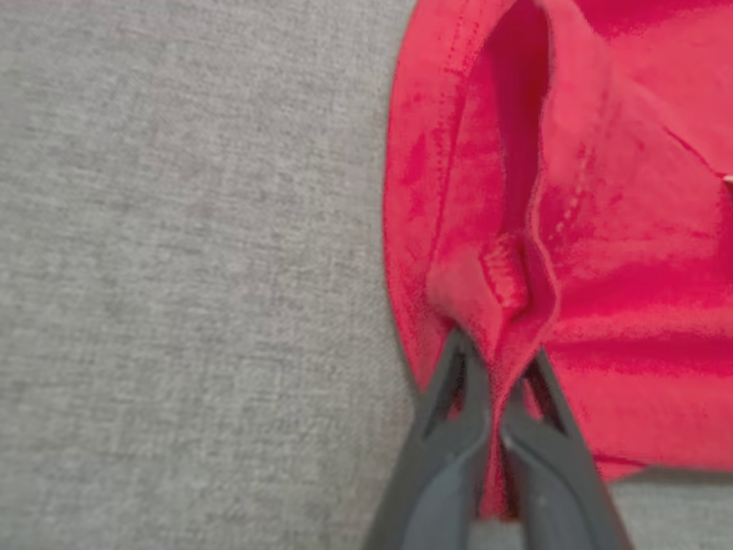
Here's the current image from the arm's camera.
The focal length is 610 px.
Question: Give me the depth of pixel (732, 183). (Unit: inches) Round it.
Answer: About 5 in

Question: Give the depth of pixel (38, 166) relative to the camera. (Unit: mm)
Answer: About 121 mm

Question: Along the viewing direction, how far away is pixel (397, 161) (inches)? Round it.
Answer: About 5 in

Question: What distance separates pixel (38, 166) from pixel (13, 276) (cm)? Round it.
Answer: About 2 cm

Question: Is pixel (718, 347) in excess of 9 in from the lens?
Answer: No

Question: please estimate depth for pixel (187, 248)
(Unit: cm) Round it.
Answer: About 12 cm

